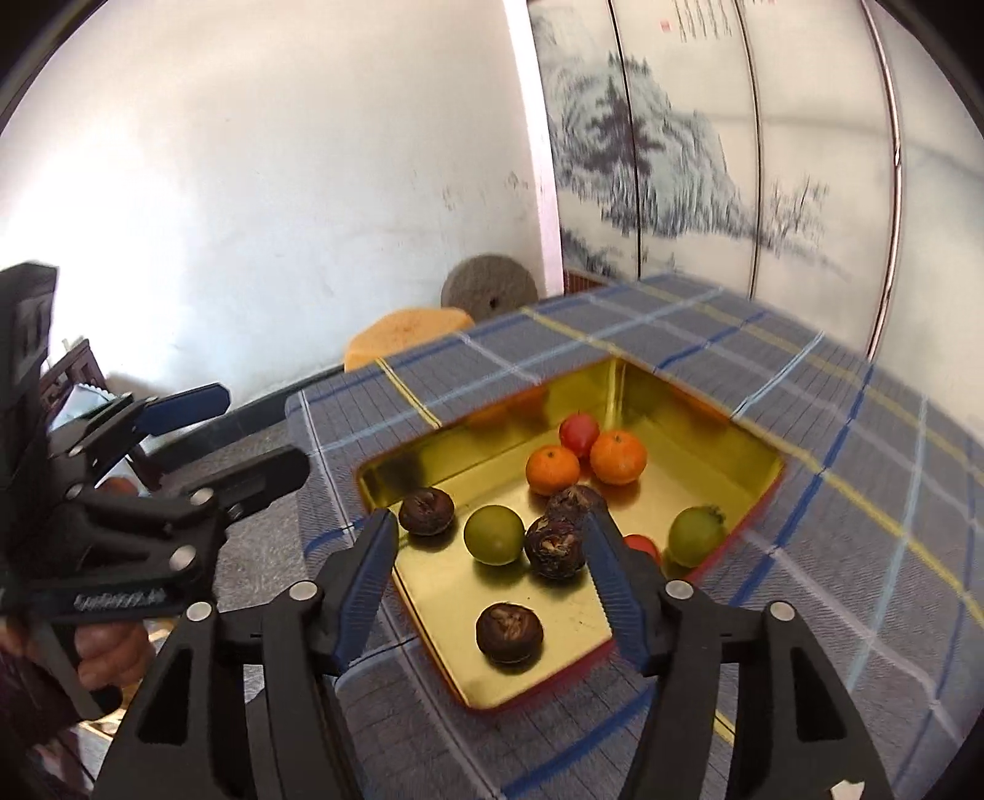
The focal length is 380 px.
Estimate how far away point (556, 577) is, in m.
0.200
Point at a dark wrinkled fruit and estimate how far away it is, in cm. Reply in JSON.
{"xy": [507, 629], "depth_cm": 16.4}
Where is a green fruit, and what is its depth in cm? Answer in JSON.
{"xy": [493, 532], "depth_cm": 20.8}
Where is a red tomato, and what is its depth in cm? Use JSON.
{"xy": [579, 431], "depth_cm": 27.3}
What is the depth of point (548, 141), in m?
1.347
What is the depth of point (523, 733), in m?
0.138
